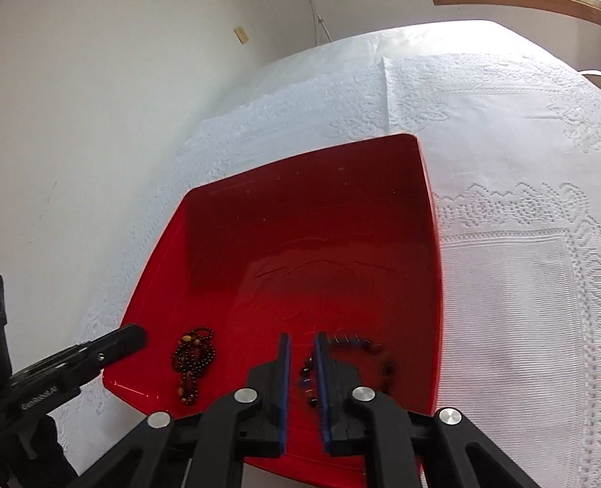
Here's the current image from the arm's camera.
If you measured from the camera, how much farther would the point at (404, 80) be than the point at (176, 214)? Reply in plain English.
The range offset of the point at (404, 80) beyond the point at (176, 214) is 12.2 centimetres.
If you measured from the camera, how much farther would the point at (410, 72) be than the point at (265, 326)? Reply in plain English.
The range offset of the point at (410, 72) beyond the point at (265, 326) is 19.8 centimetres.
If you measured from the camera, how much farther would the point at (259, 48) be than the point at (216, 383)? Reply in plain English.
The range offset of the point at (259, 48) beyond the point at (216, 383) is 98.2 centimetres.
